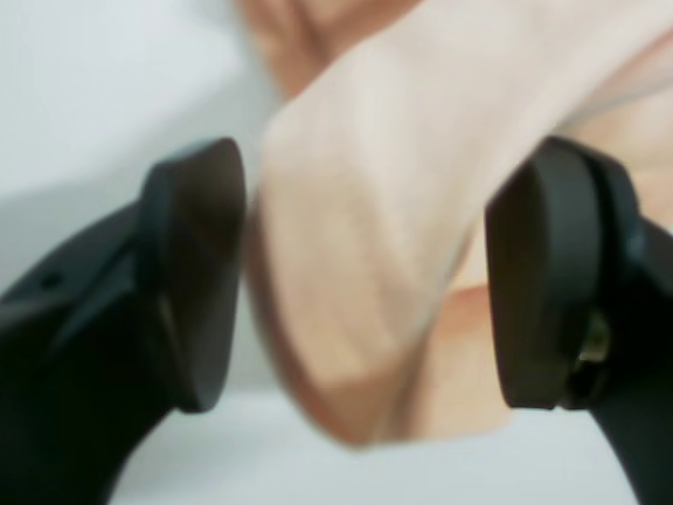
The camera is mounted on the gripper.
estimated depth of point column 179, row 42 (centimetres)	17.9
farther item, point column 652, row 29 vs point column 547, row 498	point column 547, row 498
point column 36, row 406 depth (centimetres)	7.6
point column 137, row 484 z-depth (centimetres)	24.2
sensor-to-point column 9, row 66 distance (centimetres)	19.1
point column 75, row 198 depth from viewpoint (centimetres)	20.4
